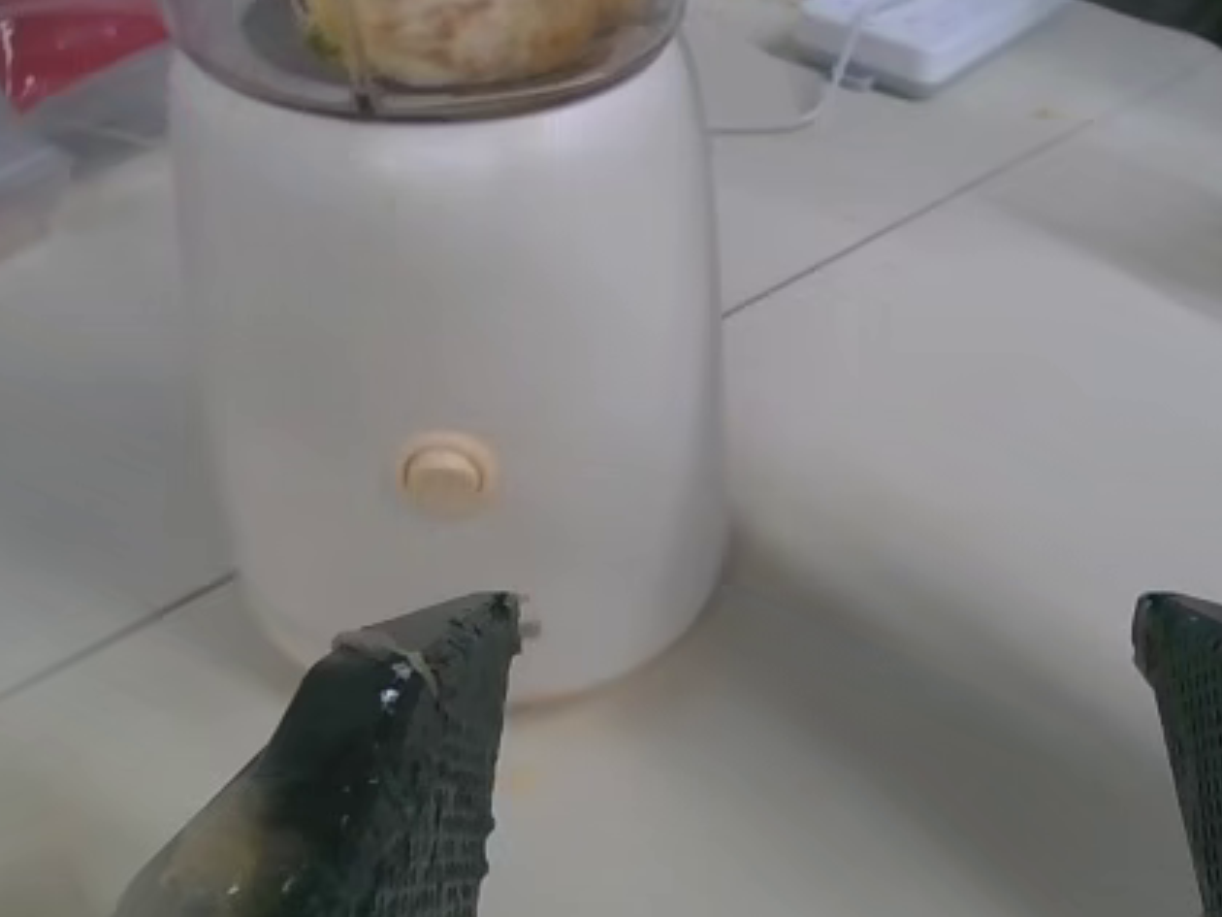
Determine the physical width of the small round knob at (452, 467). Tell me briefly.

The span of the small round knob at (452, 467) from edge to edge is 20 mm.

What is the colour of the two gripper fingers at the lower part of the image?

The gripper fingers are black or very dark grey.

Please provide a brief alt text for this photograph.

Gripper facing a countertop appliance

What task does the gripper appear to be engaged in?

The gripper appears to be approaching a kitchen appliance that holds food, possibly in order to operate it.

